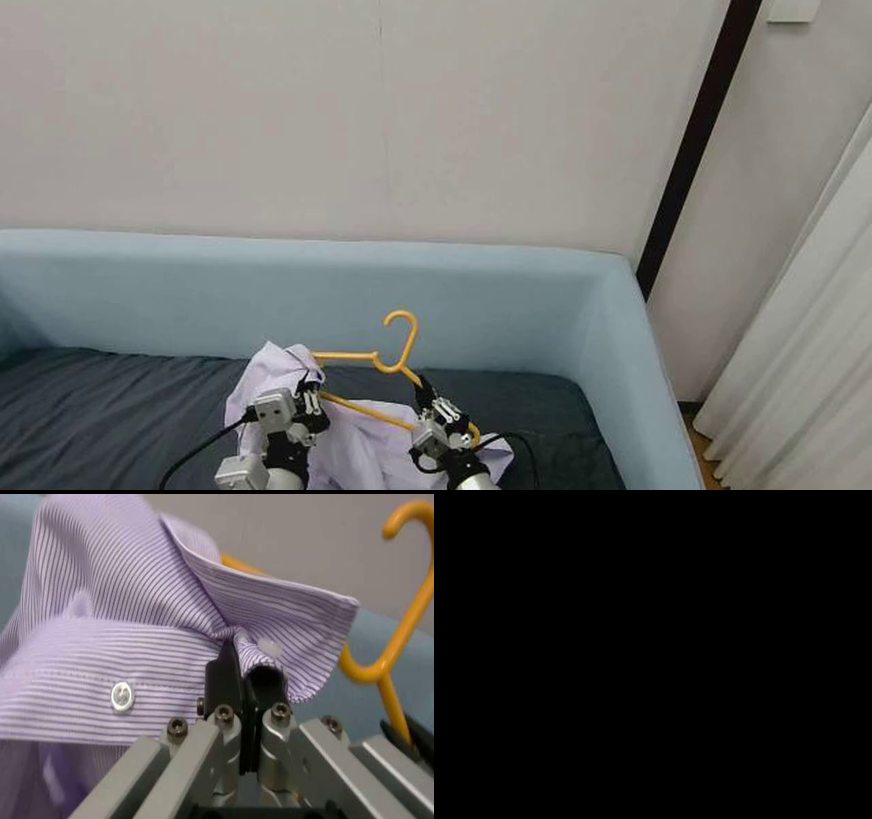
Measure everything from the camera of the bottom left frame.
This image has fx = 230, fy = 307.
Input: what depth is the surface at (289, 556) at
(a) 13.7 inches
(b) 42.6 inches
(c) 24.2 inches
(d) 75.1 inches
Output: c
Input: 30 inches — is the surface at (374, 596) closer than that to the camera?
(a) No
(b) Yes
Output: b
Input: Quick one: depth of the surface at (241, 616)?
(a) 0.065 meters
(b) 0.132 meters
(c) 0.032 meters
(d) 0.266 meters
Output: b
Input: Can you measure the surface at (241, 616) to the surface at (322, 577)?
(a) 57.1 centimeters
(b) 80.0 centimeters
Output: a
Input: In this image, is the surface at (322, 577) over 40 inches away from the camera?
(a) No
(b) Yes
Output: a
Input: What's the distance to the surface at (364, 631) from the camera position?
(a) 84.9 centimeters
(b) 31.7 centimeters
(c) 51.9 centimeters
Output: c
